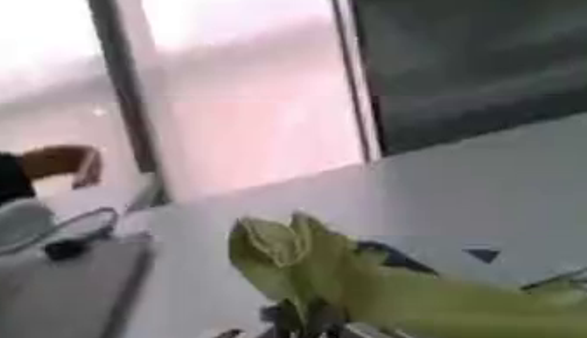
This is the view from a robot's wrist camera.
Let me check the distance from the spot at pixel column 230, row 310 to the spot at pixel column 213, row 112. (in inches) approximately 57.6 in
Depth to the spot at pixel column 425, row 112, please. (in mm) approximately 1183 mm
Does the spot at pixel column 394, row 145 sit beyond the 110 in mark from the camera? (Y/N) N
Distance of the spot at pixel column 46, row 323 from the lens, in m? approximately 0.407 m
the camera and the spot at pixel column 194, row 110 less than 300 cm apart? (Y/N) Y
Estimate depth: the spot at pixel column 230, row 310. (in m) approximately 0.393 m
